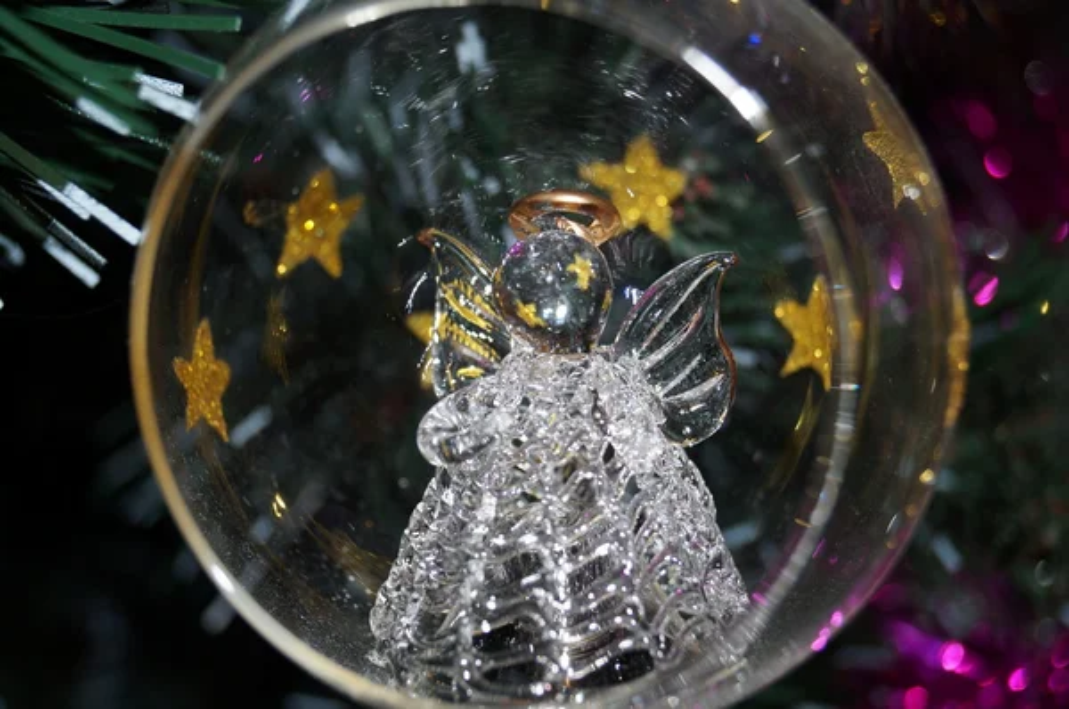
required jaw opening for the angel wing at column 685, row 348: 0.01 m.
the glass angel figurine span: 0.04 m.
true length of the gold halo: 0.01 m.
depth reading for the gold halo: 0.14 m.
